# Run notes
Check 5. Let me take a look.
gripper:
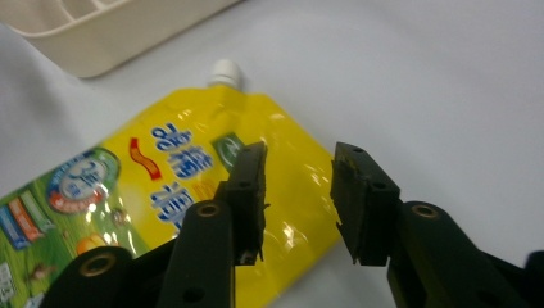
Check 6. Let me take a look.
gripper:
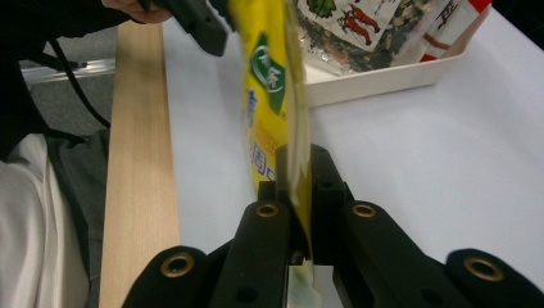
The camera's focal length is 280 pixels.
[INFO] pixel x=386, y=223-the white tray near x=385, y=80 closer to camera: pixel x=386, y=223
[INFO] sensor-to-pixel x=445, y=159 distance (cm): 28.6
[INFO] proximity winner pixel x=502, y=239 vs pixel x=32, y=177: pixel x=502, y=239
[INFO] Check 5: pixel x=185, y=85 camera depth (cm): 21.3
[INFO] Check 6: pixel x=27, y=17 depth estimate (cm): 30.3
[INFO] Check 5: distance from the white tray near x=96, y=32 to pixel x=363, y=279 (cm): 22.6
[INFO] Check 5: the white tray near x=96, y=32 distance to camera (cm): 18.4
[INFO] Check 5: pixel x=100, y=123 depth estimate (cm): 20.0
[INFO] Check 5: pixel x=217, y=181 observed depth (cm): 15.9
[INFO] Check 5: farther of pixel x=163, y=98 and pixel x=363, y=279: pixel x=163, y=98
